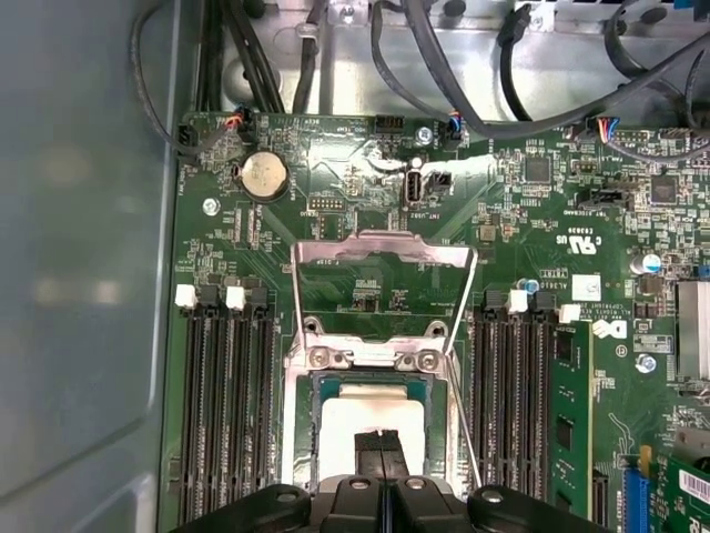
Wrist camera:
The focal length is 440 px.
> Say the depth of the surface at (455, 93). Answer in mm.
159 mm
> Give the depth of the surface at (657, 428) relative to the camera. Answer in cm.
19.1 cm
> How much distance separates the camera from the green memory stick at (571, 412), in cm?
17.0 cm
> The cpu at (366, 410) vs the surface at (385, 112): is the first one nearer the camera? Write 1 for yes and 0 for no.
1
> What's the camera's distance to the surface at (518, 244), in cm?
19.6 cm
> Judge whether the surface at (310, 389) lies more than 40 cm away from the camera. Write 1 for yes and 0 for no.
0
